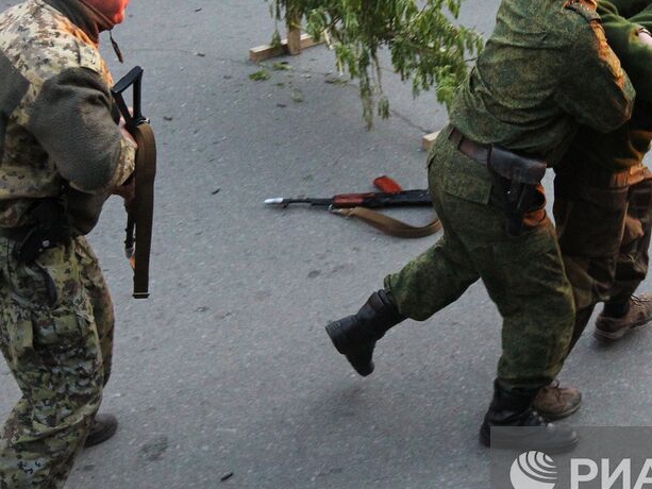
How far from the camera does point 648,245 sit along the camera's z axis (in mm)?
4863

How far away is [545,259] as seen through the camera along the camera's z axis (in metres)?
4.18

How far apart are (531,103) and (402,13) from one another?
2.39 meters

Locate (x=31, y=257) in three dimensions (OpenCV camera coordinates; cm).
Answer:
(-79, 3, 381)

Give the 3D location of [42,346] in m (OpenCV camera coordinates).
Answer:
(-0.78, 0.28, 3.91)

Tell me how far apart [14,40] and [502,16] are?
1426mm

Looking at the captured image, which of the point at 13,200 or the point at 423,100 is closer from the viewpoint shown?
the point at 13,200

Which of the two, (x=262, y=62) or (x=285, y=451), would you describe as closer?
(x=285, y=451)

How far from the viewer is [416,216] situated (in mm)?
5997

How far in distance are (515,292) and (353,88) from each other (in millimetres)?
3234

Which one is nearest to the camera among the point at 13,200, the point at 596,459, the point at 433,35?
the point at 13,200

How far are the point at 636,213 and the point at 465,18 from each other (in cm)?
375

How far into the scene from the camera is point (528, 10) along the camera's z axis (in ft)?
13.0

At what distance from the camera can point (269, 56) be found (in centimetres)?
774

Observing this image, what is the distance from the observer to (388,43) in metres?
6.47

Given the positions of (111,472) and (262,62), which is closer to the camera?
(111,472)

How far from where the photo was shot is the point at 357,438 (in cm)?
465

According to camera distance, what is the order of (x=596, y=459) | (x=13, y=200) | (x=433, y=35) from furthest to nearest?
(x=433, y=35) → (x=596, y=459) → (x=13, y=200)

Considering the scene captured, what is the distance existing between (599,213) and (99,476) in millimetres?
1836

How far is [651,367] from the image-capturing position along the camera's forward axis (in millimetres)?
4857

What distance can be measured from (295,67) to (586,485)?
386cm

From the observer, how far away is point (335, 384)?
4.94m

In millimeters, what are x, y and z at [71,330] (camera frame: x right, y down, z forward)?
(-699, 234, 3902)
